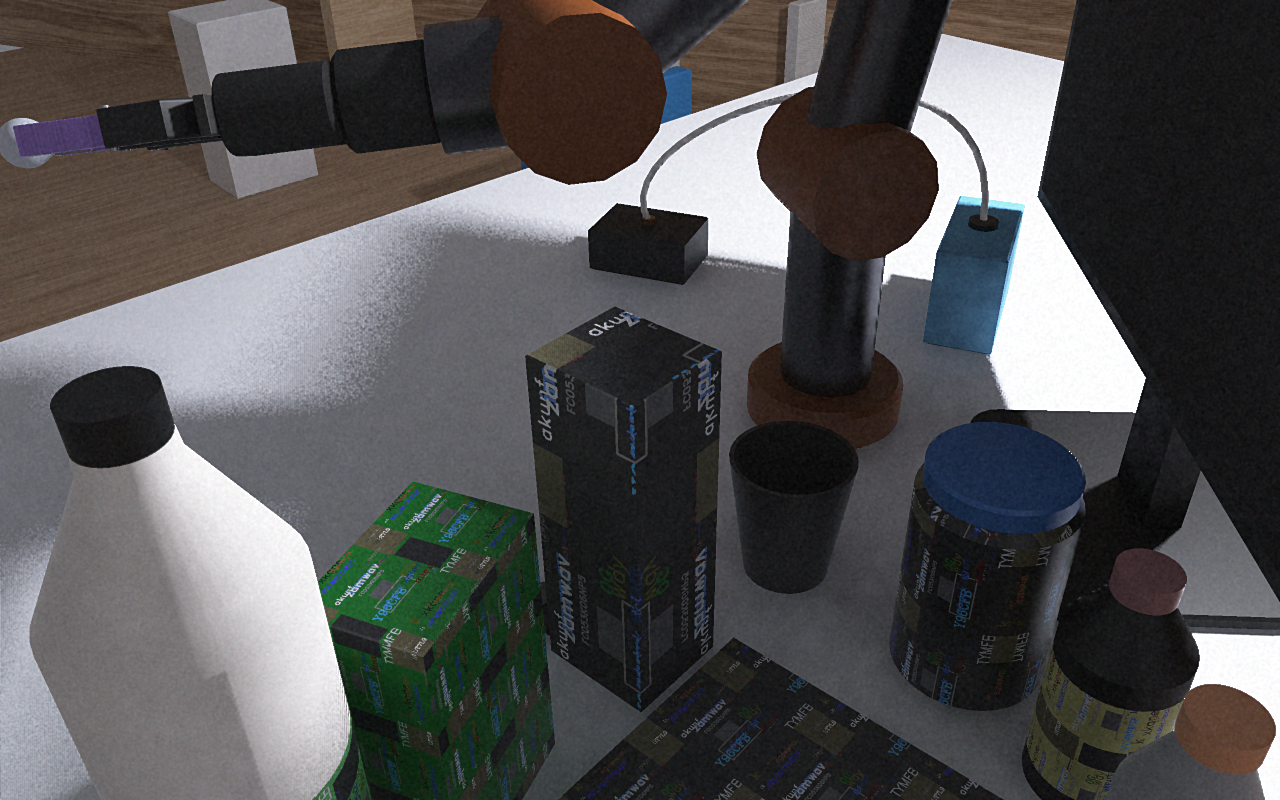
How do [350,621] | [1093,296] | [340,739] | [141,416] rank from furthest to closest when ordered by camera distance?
[1093,296], [350,621], [340,739], [141,416]

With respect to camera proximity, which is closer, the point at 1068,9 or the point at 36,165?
the point at 36,165

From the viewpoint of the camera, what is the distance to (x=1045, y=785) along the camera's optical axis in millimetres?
546

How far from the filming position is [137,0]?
12.389ft

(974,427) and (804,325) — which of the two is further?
(804,325)

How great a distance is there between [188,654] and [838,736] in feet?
1.167

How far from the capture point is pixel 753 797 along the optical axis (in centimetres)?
53.6

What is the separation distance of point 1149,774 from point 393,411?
61.0 centimetres

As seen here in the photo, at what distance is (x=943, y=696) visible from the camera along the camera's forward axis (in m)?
0.595

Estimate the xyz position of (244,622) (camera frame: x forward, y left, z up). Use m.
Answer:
(0.332, 0.122, -0.069)

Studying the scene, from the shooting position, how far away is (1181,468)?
68.4cm

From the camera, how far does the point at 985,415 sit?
0.822 metres

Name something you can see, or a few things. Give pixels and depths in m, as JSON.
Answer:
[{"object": "monitor", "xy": [1176, 292], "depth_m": 0.645}, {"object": "box", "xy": [444, 648], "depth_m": 0.439}]

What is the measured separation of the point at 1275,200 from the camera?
53.3 centimetres

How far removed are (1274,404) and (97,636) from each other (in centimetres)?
52.2

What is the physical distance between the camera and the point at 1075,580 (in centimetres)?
67.1

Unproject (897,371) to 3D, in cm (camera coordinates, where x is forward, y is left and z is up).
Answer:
(83.1, -19.8, 2.2)

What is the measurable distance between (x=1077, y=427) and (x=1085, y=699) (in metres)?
0.348
